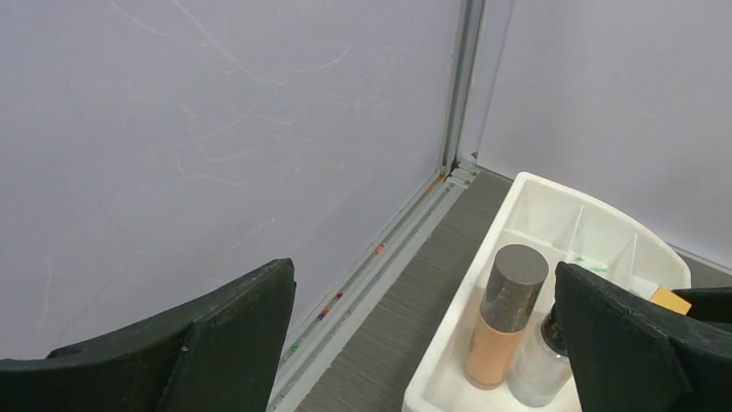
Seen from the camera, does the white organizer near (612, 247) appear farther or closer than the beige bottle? farther
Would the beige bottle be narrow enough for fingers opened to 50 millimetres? yes
